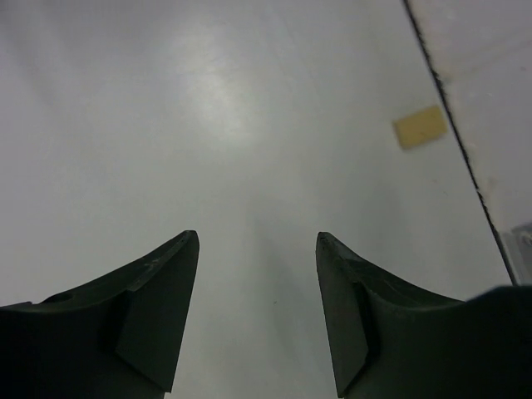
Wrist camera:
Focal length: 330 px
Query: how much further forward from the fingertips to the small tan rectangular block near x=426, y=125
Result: About 4.8 inches along the axis.
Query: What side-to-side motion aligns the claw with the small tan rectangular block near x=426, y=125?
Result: My estimate is 5.0 inches to the right.
